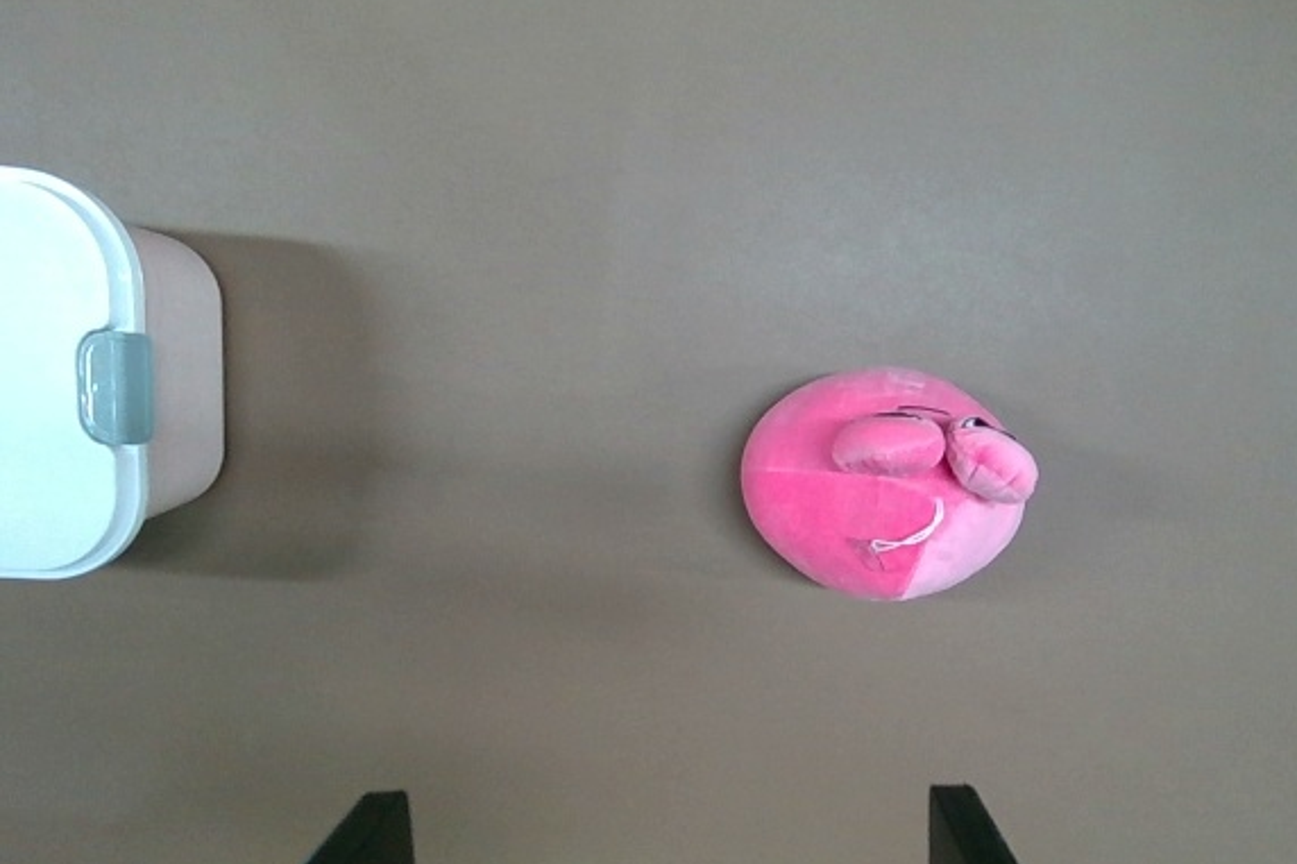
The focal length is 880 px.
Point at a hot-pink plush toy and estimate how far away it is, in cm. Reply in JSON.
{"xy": [885, 481], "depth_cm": 50.8}
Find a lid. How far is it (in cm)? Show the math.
Pixel: (73, 309)
Opposite edges: (75, 189), (75, 574)
Size in the image = 574 - 189 = 385 px
True size ≈ 22.4 cm
Distance from the camera = focal length · true size / size in the image = 880 · 22.4 / 385 = 51.2 cm
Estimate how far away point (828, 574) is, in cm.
57.2
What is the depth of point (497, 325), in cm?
64.4
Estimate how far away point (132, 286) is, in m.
0.494
